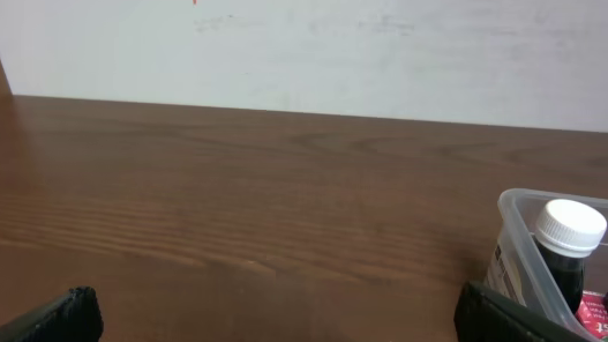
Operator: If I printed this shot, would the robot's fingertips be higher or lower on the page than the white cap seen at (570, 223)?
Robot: lower
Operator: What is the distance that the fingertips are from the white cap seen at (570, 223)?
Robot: approx. 21.1 cm
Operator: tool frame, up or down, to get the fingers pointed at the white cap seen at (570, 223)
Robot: down
